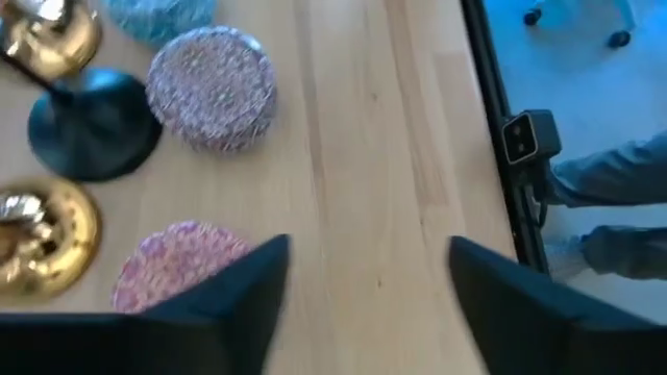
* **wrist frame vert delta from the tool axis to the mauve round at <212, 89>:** Up 5 cm.
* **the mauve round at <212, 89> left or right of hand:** Left.
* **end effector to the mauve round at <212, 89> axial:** 8 cm.
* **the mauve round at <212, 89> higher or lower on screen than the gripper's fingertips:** Higher.
